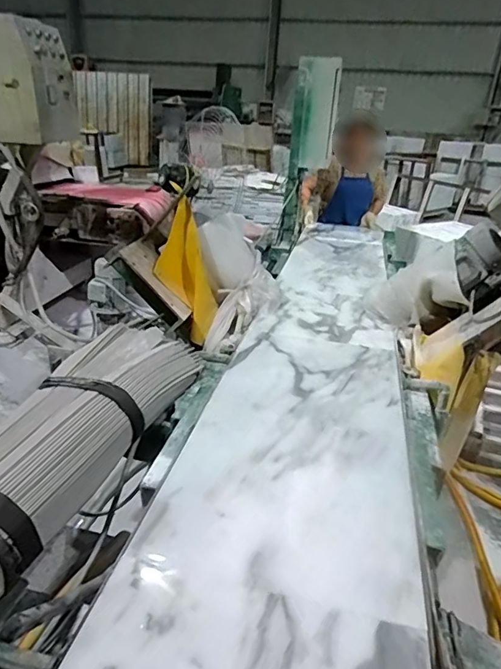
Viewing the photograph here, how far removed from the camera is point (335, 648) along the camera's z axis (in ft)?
2.047

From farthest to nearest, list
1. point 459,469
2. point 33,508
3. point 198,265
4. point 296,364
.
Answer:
point 459,469, point 198,265, point 296,364, point 33,508

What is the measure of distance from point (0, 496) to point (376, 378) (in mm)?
923

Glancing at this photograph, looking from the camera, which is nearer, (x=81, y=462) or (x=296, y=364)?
(x=81, y=462)

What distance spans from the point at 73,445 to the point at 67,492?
108mm

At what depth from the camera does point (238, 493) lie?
0.873 metres

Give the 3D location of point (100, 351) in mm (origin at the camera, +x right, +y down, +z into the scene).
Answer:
(-420, 50, 1340)

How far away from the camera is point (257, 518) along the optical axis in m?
0.820

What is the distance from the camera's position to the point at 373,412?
1140 millimetres

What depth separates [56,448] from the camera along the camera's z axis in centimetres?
104.3

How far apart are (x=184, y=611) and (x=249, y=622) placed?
9.1cm

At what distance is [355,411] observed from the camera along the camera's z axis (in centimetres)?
113.8

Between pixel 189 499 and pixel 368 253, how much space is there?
186.5 centimetres

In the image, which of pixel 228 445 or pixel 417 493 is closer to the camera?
pixel 417 493

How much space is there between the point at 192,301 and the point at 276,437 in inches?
28.20

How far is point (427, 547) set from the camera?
787mm

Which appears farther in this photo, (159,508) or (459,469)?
(459,469)

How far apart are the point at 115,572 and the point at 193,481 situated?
225 mm

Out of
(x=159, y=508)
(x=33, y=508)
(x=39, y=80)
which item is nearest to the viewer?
(x=159, y=508)

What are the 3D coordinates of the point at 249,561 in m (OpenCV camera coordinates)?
(-0.002, 0.354, 0.739)

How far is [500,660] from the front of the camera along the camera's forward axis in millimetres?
1048

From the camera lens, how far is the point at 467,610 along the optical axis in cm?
149.8

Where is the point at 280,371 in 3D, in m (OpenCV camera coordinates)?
(0.079, 0.100, 1.285)
